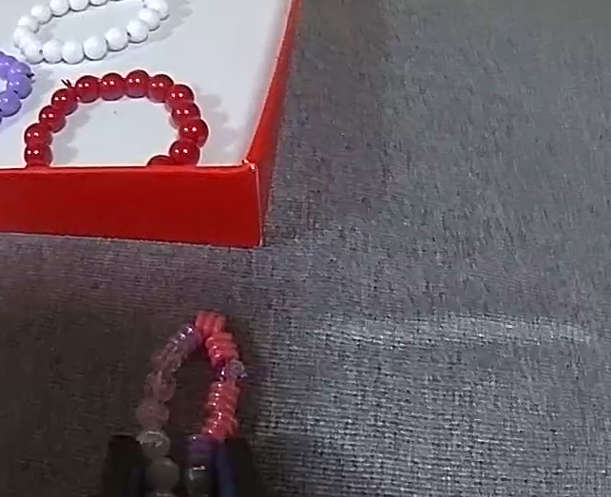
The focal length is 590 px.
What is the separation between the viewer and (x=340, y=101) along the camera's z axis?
0.687 ft

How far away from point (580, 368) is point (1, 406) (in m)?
0.155

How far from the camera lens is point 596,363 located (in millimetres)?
147

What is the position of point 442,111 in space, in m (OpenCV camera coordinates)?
(0.052, -0.050, 0.209)

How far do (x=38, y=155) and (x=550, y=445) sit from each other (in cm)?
17.3

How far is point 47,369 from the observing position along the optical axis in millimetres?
138

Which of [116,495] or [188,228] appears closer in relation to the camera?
[116,495]

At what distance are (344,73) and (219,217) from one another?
0.319 ft

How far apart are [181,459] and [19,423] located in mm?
43

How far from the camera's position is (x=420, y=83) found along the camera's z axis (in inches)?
8.66

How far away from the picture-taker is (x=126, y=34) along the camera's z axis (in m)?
0.216

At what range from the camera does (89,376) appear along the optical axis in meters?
0.137

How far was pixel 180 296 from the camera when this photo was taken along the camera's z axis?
15.3 centimetres

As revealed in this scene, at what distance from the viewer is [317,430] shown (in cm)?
13.2

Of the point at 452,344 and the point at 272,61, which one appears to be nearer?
the point at 452,344

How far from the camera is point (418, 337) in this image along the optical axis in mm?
149

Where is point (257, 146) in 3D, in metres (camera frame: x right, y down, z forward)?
(-0.012, -0.026, 0.148)

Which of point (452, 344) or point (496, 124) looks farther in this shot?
point (496, 124)

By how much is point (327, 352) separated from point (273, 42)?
133mm

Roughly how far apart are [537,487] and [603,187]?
0.115 metres

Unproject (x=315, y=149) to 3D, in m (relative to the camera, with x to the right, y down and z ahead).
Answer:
(0.004, -0.032, 0.192)

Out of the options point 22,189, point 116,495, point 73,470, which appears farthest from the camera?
point 22,189

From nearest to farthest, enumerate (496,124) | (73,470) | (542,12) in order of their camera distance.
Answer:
(73,470), (496,124), (542,12)
